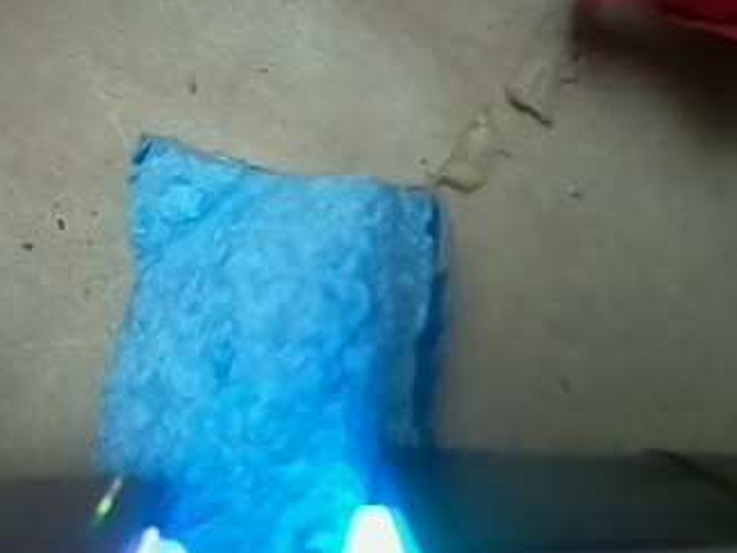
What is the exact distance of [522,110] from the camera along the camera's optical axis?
9.2cm

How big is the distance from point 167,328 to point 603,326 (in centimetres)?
5.0

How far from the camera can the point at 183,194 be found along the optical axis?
0.078 m

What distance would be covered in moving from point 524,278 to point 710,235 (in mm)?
23

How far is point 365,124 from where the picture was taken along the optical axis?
3.50 inches

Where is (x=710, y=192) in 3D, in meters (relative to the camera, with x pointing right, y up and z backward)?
(0.041, 0.010, -0.095)

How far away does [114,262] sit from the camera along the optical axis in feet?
0.270

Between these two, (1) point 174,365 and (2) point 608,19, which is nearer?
(1) point 174,365

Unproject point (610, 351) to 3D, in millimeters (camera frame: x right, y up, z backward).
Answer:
(27, -9, -90)

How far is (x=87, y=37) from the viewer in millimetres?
84

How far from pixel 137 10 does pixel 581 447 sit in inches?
2.84

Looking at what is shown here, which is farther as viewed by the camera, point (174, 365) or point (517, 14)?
point (517, 14)

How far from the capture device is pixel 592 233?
92mm

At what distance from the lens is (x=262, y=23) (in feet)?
0.289

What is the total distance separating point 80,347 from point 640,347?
64 millimetres

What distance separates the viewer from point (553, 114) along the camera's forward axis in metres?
0.093

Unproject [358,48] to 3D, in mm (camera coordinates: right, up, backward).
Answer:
(-1, 27, -90)

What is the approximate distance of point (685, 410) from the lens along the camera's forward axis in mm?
91

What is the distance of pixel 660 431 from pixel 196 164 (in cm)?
6.0
